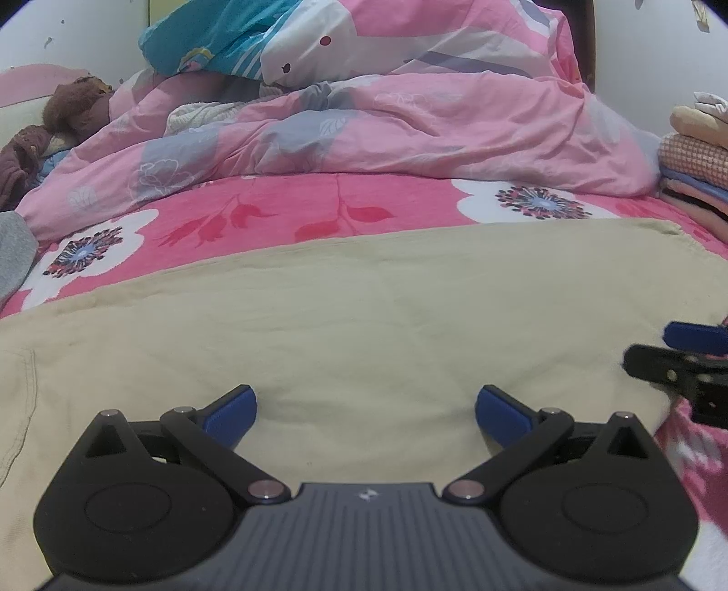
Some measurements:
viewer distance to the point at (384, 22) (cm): 46.8
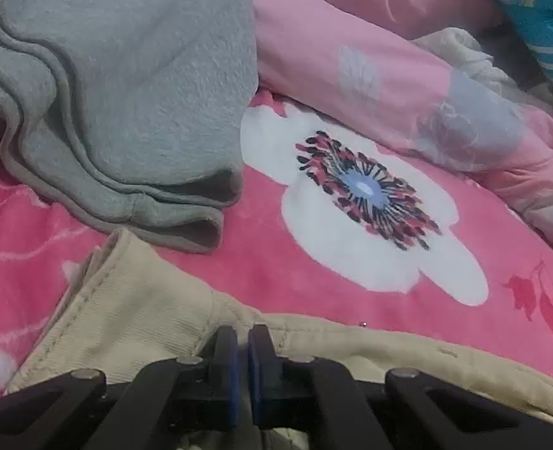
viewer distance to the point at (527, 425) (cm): 7.0
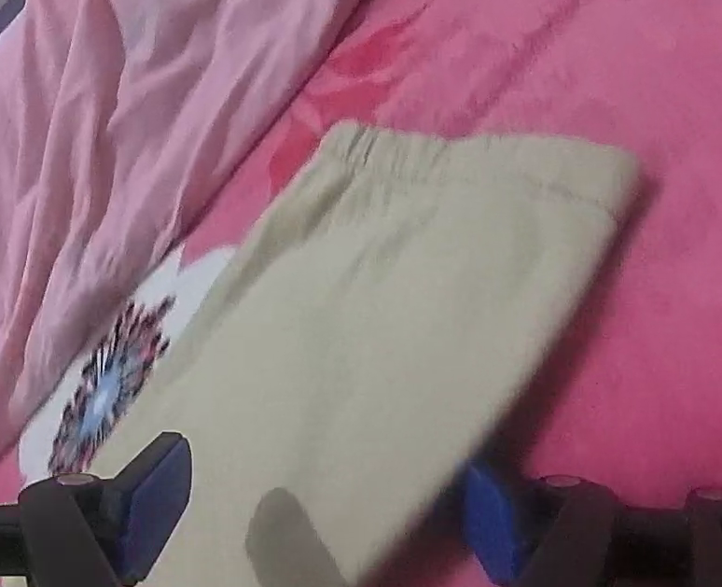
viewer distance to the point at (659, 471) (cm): 10.6
